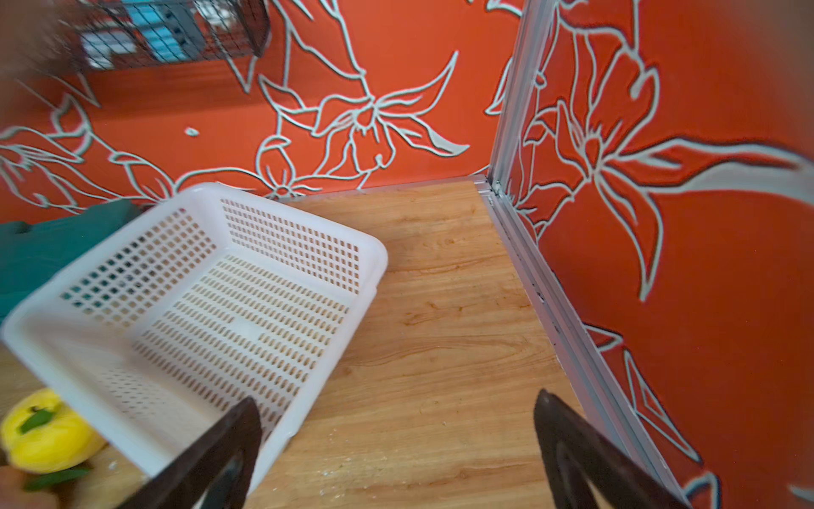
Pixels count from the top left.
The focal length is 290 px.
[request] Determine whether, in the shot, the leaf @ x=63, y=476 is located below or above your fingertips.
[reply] below
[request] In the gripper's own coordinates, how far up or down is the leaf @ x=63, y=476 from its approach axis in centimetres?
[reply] down 23.2 cm
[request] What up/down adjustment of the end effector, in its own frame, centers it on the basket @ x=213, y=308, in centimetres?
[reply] down 16.7 cm
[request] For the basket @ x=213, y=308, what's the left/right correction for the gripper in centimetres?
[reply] left 27.0 cm
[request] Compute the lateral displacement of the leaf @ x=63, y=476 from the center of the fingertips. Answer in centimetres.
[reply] left 33.9 cm
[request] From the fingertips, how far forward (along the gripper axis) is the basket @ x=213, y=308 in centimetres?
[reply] 26.8 cm
